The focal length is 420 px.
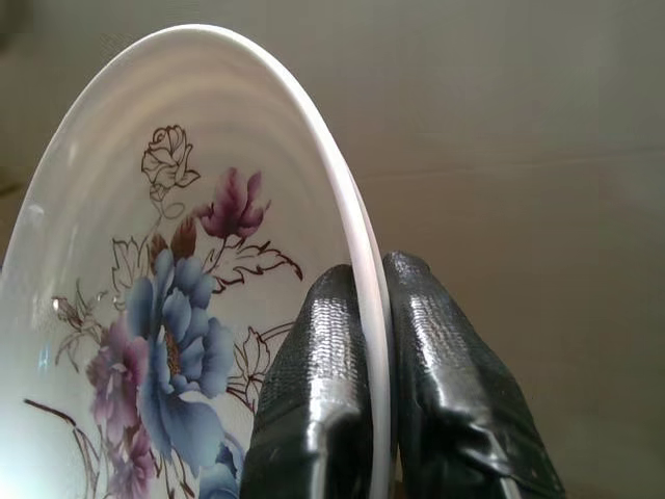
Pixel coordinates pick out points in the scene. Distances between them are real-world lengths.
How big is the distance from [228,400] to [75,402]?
0.093 meters

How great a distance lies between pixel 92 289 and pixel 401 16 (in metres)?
0.235

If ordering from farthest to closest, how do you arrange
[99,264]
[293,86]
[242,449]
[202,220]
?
[99,264]
[202,220]
[242,449]
[293,86]

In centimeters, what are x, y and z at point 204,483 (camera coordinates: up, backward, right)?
(-7.3, -12.8, -3.9)

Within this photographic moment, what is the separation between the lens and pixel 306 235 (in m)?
0.119

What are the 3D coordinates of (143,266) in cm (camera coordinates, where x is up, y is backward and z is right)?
(-0.8, -16.7, -7.5)

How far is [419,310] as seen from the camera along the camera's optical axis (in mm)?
68

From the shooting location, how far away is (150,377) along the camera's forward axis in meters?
0.153

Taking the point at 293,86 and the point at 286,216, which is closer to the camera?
the point at 293,86

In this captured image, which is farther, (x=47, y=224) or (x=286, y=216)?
(x=47, y=224)

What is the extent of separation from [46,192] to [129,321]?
0.071 metres

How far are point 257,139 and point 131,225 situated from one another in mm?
79

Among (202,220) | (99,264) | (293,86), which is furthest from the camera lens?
(99,264)

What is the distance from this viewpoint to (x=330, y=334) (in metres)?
0.066

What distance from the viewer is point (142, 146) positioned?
0.548 feet

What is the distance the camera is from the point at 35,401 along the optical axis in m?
0.179

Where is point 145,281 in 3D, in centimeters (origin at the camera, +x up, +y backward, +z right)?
(-1.4, -16.5, -7.3)

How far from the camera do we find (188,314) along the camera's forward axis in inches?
5.73

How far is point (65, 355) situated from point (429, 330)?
0.594 feet

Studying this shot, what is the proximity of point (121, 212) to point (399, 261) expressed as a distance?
0.466 ft

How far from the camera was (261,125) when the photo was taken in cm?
12.6

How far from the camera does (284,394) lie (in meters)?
0.060
